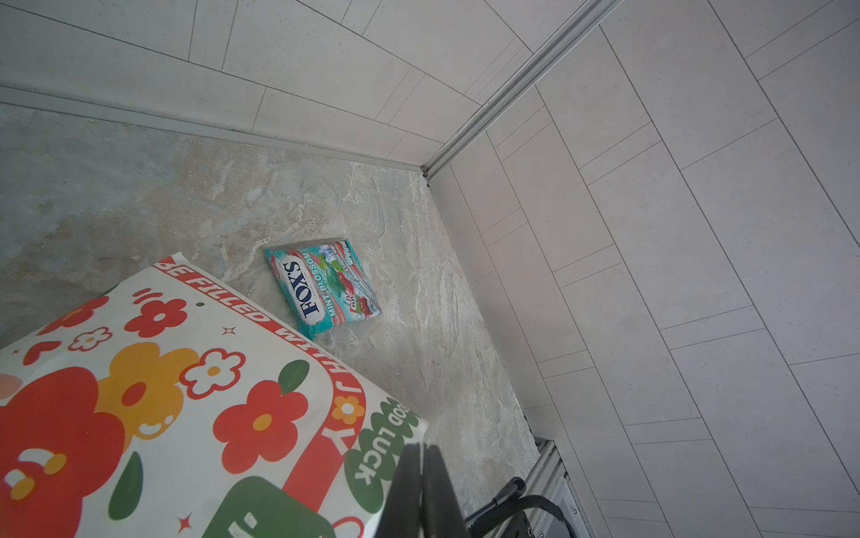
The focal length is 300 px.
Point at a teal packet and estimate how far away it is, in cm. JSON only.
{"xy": [320, 275], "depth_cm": 46.5}
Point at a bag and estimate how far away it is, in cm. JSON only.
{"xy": [183, 421], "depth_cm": 15.8}
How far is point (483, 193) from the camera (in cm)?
76.1
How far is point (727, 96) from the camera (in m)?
0.469
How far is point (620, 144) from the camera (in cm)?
56.3
